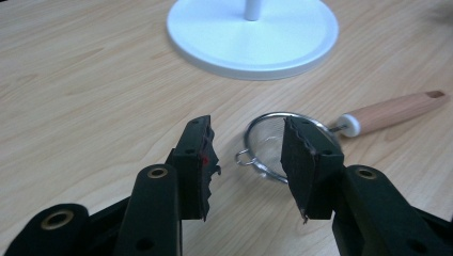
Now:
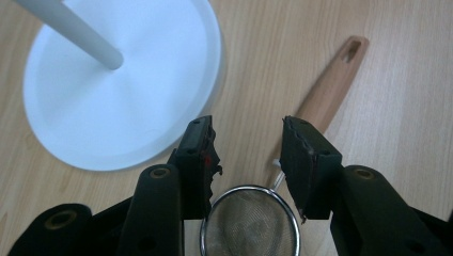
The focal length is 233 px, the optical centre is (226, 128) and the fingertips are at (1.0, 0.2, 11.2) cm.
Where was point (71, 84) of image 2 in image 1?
[212, 12]
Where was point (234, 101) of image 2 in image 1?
[320, 80]
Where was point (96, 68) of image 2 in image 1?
[237, 14]
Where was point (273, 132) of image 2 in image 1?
[340, 111]
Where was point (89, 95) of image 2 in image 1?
[220, 22]
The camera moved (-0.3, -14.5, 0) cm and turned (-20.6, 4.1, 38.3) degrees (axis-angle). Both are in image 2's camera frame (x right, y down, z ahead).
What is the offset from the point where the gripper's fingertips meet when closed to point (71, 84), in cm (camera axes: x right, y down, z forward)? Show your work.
In image 1: (212, 12)
Lens distortion: small
Corrected for the turn = (212, 12) rotated by (20.6, -4.1, -38.3) degrees = (67, -63)
Parallax in y = -63 - 84 = -147 px
Pixels from centre = -63 - 128 = -191 px
Depth = (focal length · move down - pixels from centre · move ahead) / parallax = (233 · (-14.5) - (-191) · 0) / (-147) = (-3378.5 - 0) / (-147) = -3378.5 / (-147) = 23.0 cm
Right of the camera ≈ -15.5 cm
Down from the camera ≈ -4.4 cm
From the fingertips = (right, down, depth) - fingertips = (-15.5, -4.4, 23.0) - (1.0, 0.2, 11.2) = (-16.5, -4.6, 11.8) cm
Between the fingers? no
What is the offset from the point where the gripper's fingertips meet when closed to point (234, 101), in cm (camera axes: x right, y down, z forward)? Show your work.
In image 1: (320, 80)
Lens distortion: small
Corrected for the turn = (320, 80) rotated by (20.6, -4.1, -38.3) degrees = (230, -66)
Parallax in y = -66 - 101 = -167 px
Pixels from centre = -66 - 128 = -194 px
Depth = (focal length · move down - pixels from centre · move ahead) / parallax = (233 · (-14.5) - (-194) · 0) / (-167) = (-3378.5 - 0) / (-167) = -3378.5 / (-167) = 20.2 cm
Right of the camera = (x - centre x) · depth / focal length = (234 - 226) · 20.2 / 233 = 0.7 cm
Down from the camera = (y - centre y) · depth / focal length = (101 - 128) · 20.2 / 233 = -2.3 cm
From the fingertips = (right, down, depth) - fingertips = (0.7, -2.3, 20.2) - (1.0, 0.2, 11.2) = (-0.3, -2.5, 9.0) cm
Between the fingers? no
